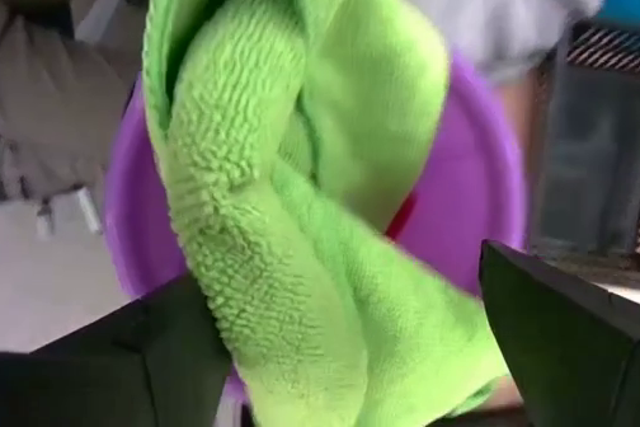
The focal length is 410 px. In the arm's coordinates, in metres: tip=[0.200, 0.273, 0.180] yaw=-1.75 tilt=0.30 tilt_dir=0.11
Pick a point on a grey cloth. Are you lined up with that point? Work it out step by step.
Grey cloth: at (502, 12)
Where the gripper would land: (371, 203)
Offset right in the image ≈ 0.085 m
Offset up in the image ≈ 0.130 m
Image right, in the arm's axes = (cos(yaw), sin(yaw)) = (cos(-1.75), sin(-1.75)) = (-0.178, -0.984)
Image up, in the arm's axes = (-sin(yaw), cos(yaw)) = (0.984, -0.178)
Move = offset right × image right + offset up × image up = 0.085 × (-0.178, -0.984) + 0.130 × (0.984, -0.178) = (0.113, -0.107) m
Goal = tip + move = (0.200, 0.273) + (0.113, -0.107) = (0.313, 0.166) m
Length of the move = √(0.113² + (-0.107)²) = 0.156 m
Lined up (within 0.02 m)? 0.156 ≥ 0.02, so no
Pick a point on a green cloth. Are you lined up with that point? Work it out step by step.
Green cloth: at (255, 146)
Where the gripper would land: (371, 203)
Offset right in the image ≈ -0.023 m
Offset up in the image ≈ 0.030 m
Image right, in the arm's axes = (cos(yaw), sin(yaw)) = (cos(-1.75), sin(-1.75)) = (-0.178, -0.984)
Image up, in the arm's axes = (-sin(yaw), cos(yaw)) = (0.984, -0.178)
Move = offset right × image right + offset up × image up = -0.023 × (-0.178, -0.984) + 0.030 × (0.984, -0.178) = (0.034, 0.017) m
Goal = tip + move = (0.200, 0.273) + (0.034, 0.017) = (0.234, 0.290) m
Length of the move = √(0.034² + 0.017²) = 0.038 m
Lined up (within 0.02 m)? 0.038 ≥ 0.02, so no
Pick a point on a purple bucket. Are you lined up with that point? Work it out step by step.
Purple bucket: at (470, 193)
Where the gripper would land: (371, 203)
Offset right in the image ≈ 0.043 m
Offset up in the image ≈ 0.015 m
Image right, in the arm's axes = (cos(yaw), sin(yaw)) = (cos(-1.75), sin(-1.75)) = (-0.178, -0.984)
Image up, in the arm's axes = (-sin(yaw), cos(yaw)) = (0.984, -0.178)
Move = offset right × image right + offset up × image up = 0.043 × (-0.178, -0.984) + 0.015 × (0.984, -0.178) = (0.007, -0.045) m
Goal = tip + move = (0.200, 0.273) + (0.007, -0.045) = (0.207, 0.228) m
Length of the move = √(0.007² + (-0.045)²) = 0.046 m
Lined up (within 0.02 m)? 0.046 ≥ 0.02, so no
